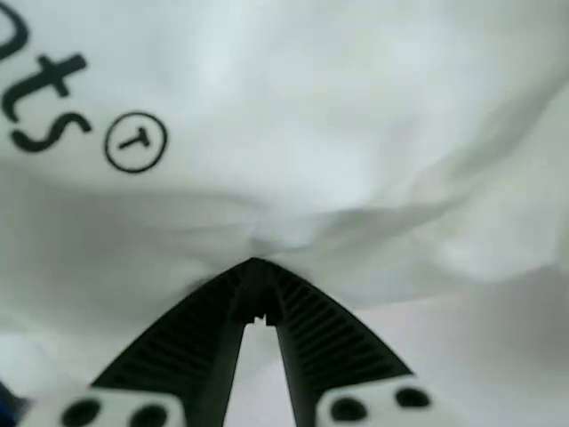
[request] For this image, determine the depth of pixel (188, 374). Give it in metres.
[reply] 0.085 m, roughly.
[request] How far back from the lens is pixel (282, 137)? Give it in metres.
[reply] I'd estimate 0.098 m.
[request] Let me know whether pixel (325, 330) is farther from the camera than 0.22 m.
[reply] no
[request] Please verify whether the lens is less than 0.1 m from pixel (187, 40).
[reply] yes
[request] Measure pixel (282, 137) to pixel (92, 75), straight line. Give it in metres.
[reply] About 0.044 m, straight-line.
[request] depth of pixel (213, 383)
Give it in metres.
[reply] 0.085 m from the camera.
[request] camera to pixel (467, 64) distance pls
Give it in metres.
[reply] The camera is 0.092 m from pixel (467, 64).
